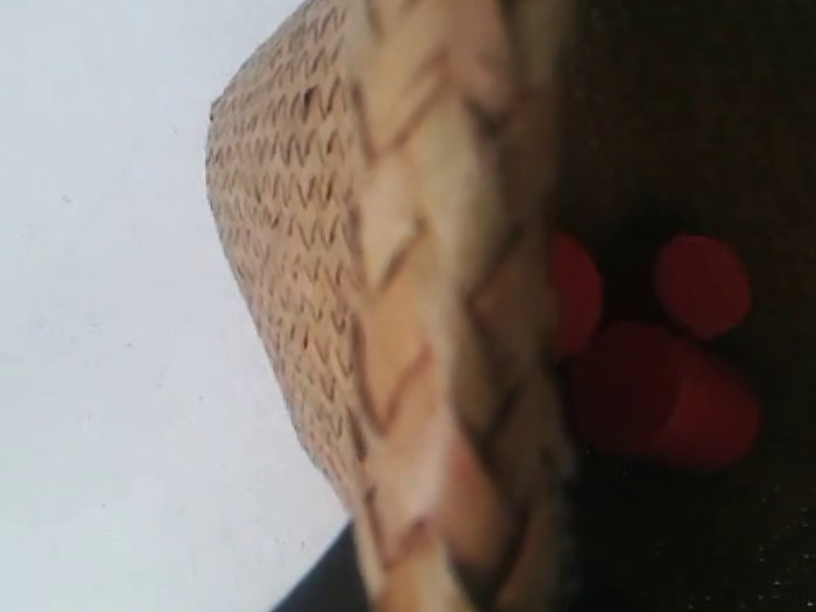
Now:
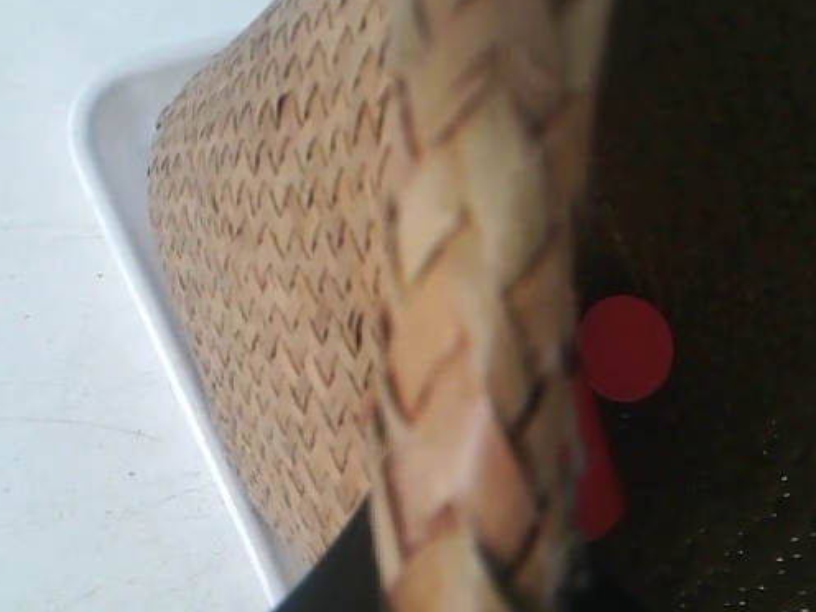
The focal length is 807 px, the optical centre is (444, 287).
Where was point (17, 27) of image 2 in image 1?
out of view
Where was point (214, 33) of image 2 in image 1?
out of view
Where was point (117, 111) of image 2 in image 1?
out of view
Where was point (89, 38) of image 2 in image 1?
out of view
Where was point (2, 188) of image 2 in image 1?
out of view
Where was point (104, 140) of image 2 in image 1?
out of view
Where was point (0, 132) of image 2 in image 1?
out of view
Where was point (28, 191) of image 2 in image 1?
out of view
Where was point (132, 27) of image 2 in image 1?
out of view
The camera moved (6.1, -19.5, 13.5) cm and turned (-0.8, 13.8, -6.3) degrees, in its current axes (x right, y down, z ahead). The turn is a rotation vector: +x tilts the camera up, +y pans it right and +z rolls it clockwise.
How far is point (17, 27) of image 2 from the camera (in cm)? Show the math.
Match in image 1: out of view, so can't triangulate
Depth by eye ≈ 30.5 cm
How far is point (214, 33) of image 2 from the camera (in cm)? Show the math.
Match in image 1: out of view, so can't triangulate
Depth by eye ≈ 33.5 cm
